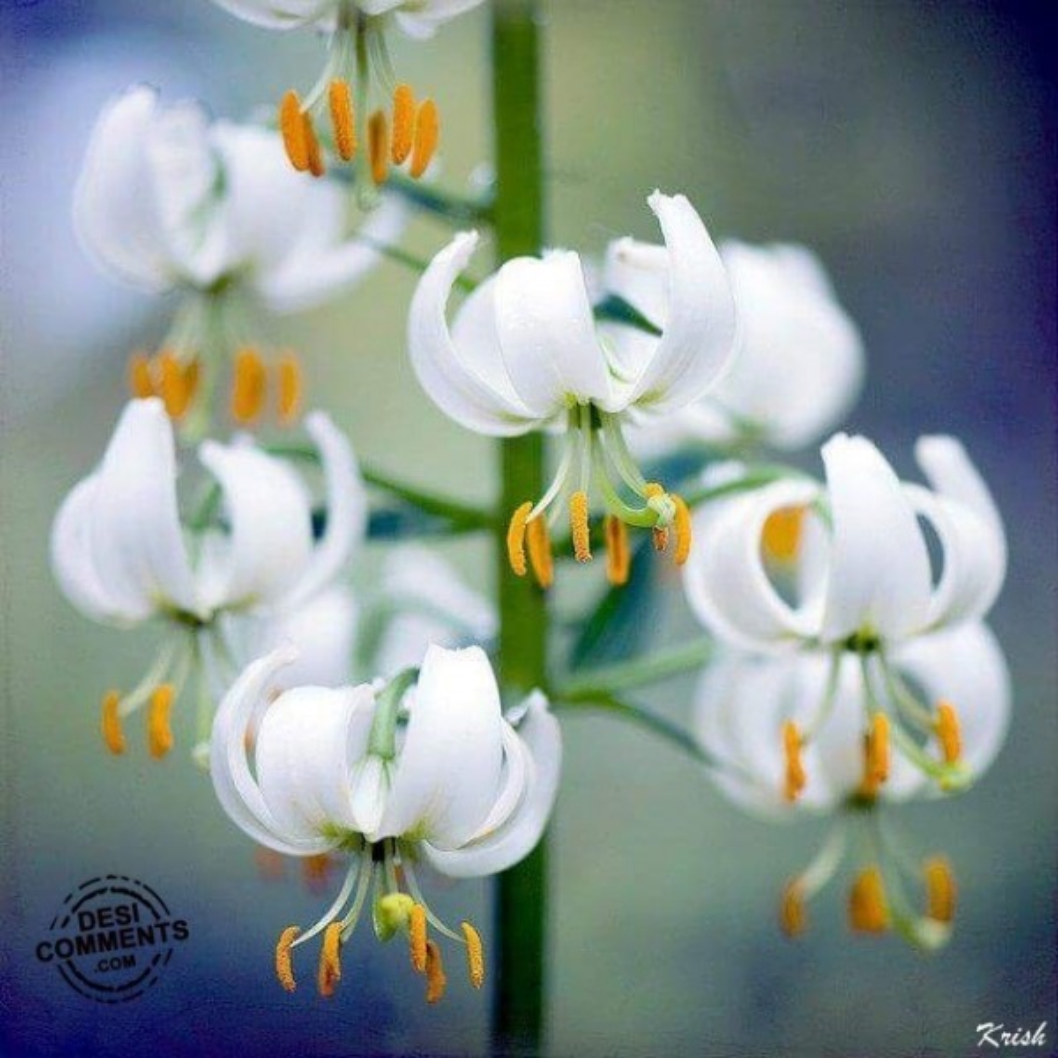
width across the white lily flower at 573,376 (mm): 39
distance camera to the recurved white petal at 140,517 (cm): 37
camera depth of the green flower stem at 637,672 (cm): 39
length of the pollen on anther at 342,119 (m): 0.01
